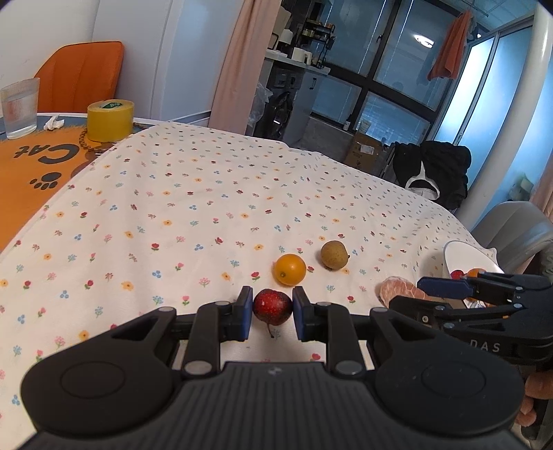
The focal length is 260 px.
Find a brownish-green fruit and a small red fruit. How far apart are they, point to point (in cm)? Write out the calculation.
Brownish-green fruit: pixel (335, 257), depth ≈ 23.0 cm
Small red fruit: pixel (271, 305), depth ≈ 13.2 cm
Offset in the image plane ≈ 5.9 cm
Depth offset = 23.0 − 13.2 = 9.8 cm
Straight-line distance = √(offset in the image plane² + depth offset²) = √(5.9² + 9.8²) = 11.4 cm
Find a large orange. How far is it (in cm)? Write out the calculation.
Location: (289, 269)
Opposite edges: (276, 261), (303, 277)
Size in the image = √((303 − 276)² + (277 − 261)²) = 31 px
True size ≈ 2.5 cm
Depth = focal length × true size / size in the image = 260 × 2.5 / 31 = 21.0 cm
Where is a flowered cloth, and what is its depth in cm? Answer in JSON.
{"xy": [185, 214], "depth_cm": 23.6}
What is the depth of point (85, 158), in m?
0.267
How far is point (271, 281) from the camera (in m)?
0.204
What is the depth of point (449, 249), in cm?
27.8
